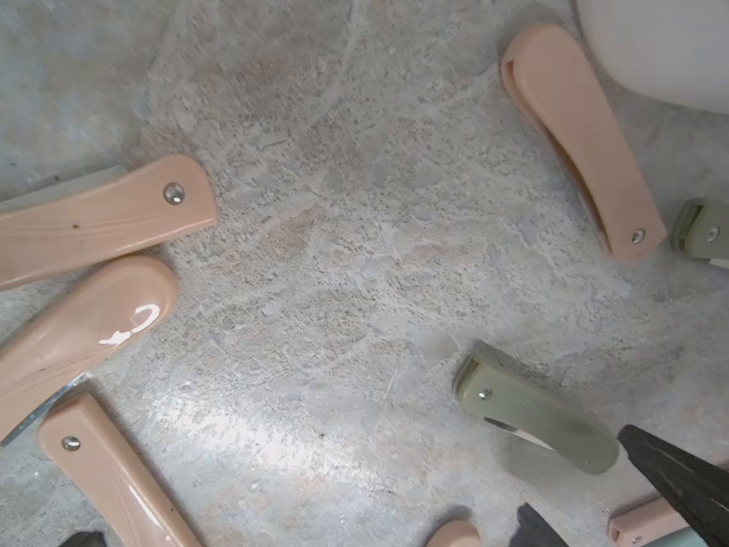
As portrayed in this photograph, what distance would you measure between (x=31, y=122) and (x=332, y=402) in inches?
5.09

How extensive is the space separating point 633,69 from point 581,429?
0.465 feet

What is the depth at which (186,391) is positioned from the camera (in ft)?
0.474

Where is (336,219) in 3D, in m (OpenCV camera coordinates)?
(-0.011, -0.017, 0.148)

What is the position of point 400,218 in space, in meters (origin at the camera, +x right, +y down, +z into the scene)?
(0.011, -0.017, 0.156)

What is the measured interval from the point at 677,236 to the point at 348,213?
143 millimetres

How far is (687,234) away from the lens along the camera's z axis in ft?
0.640

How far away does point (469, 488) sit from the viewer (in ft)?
0.670

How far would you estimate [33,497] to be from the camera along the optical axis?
5.27 inches

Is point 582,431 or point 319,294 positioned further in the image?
point 582,431

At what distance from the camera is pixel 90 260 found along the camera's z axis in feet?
0.377

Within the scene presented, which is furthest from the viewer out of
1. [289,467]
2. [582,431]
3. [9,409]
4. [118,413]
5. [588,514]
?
[588,514]

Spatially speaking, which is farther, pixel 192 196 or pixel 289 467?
pixel 289 467

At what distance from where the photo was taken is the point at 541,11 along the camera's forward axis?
0.505ft

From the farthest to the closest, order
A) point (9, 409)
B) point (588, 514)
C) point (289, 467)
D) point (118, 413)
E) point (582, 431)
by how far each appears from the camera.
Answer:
point (588, 514)
point (582, 431)
point (289, 467)
point (118, 413)
point (9, 409)

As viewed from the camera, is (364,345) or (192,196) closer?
(192,196)

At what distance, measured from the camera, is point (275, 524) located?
0.563 ft

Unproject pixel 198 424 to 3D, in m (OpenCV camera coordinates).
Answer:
(-0.062, 0.052, 0.149)

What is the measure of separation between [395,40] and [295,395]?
0.118 m

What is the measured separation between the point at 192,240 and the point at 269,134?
0.129ft

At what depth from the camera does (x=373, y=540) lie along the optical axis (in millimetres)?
192

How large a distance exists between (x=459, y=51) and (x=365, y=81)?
0.033 metres

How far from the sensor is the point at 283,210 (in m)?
0.141
